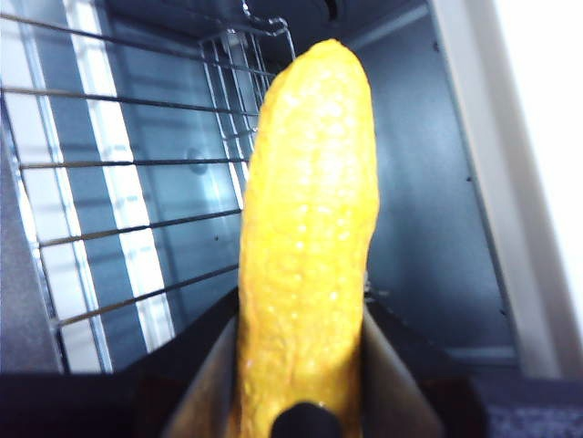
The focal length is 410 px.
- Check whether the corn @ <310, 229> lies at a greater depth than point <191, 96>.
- no
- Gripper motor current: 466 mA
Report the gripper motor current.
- 466 mA
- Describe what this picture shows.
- A gripper holds a yellow ear of corn in front of a toaster-oven-like metal interior with a wire rack.
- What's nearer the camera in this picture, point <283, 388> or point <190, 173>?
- point <283, 388>
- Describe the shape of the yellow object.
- It is long and roughly cylindrical, with a rounded, tapering tip.
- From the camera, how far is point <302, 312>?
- approx. 95 millimeters
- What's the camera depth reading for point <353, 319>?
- approx. 101 millimeters
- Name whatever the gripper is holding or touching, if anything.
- A yellow ear of corn
